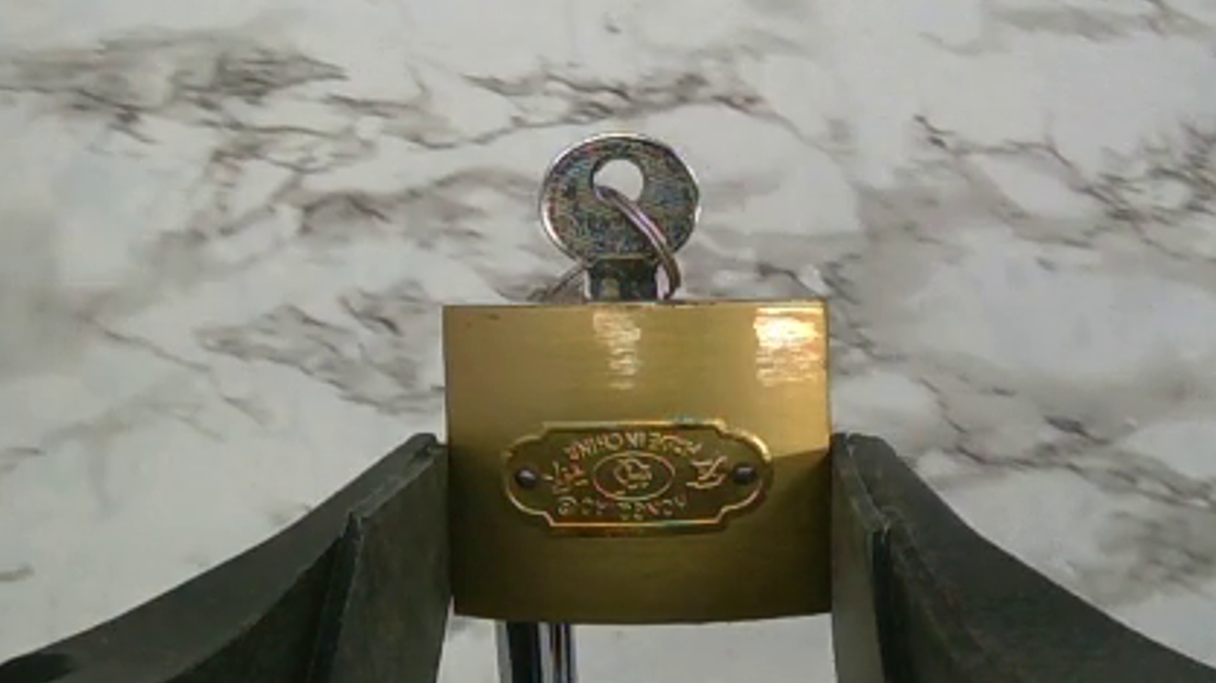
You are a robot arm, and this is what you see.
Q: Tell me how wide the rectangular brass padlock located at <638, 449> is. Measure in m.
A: About 0.045 m.
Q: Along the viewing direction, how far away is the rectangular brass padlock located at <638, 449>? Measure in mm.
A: It's roughly 136 mm from the lens.
